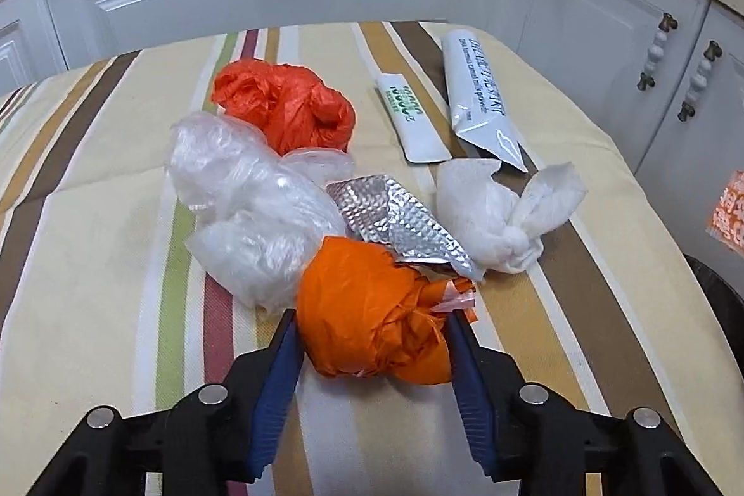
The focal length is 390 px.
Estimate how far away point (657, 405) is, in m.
0.113
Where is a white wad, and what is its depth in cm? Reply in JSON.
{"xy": [501, 213], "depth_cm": 13.9}
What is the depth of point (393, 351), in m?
0.101
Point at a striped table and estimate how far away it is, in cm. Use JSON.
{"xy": [57, 258], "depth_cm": 14.8}
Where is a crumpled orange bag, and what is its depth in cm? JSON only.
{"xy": [374, 322], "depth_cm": 9.6}
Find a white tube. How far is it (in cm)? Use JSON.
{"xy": [479, 100], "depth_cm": 21.1}
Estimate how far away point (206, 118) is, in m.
0.133
